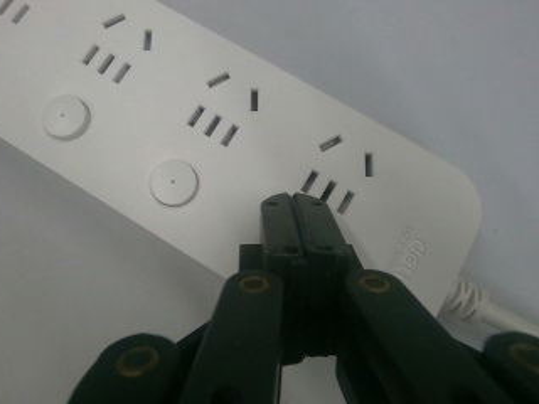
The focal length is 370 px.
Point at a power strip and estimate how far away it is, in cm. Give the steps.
Pixel: (147, 108)
Opposite edges: (132, 219), (230, 42)
Size in the image = √((230 − 132)² + (219 − 42)²) = 202 px
Physical size ≈ 6.7 cm
Distance = focal length × physical size / size in the image = 370 × 6.7 / 202 = 12.3 cm
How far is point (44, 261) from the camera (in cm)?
14.0
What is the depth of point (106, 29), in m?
0.12
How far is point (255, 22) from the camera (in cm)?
15.9
